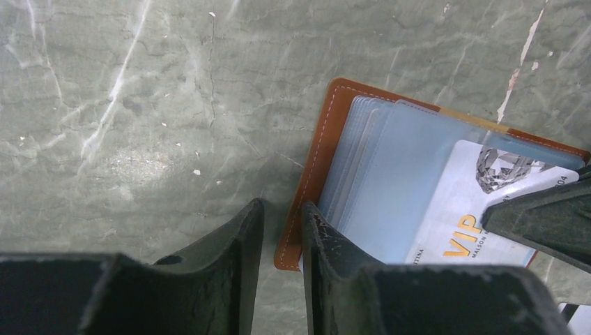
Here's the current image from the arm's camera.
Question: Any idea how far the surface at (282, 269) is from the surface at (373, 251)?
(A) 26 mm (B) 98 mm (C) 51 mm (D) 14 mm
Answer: C

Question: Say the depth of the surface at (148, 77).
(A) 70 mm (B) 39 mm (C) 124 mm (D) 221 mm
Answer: C

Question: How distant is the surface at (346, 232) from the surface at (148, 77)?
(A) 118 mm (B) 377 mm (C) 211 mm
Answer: A

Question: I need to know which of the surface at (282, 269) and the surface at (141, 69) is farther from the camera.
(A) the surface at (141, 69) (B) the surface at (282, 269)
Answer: B

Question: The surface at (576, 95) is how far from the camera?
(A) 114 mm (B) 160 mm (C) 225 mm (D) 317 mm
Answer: B

